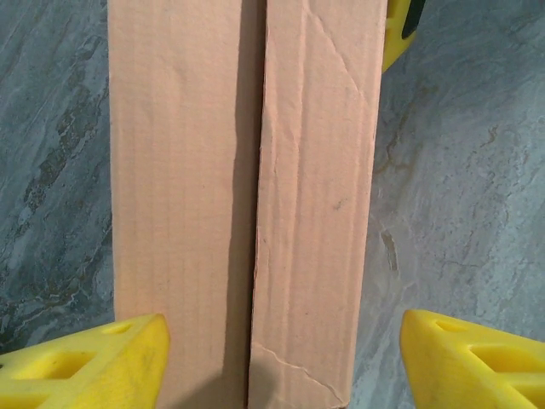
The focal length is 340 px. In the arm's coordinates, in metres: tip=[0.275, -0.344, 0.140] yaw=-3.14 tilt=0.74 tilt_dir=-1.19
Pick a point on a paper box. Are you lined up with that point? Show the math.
Paper box: pixel (315, 213)
Spot straight below the gripper: (285, 329)
Gap right in the picture ~ 0.011 m
Gap up in the picture ~ 0.032 m
Picture right, in the arm's axes = (cos(yaw), sin(yaw)) = (cos(-3.14), sin(-3.14)) = (-1.000, -0.002)
Picture up, in the arm's axes = (-sin(yaw), cos(yaw)) = (0.002, -1.000)
Move = gap right * picture right + gap up * picture up = 0.011 * (-1.000, -0.002) + 0.032 * (0.002, -1.000) = (-0.011, -0.032) m
Goal = tip + move = (0.275, -0.344) + (-0.011, -0.032) = (0.264, -0.376) m
Distance to move = sqrt((-0.011)**2 + (-0.032)**2) = 0.034 m
Lined up (within 0.02 m)? 0.034 >= 0.02, so no
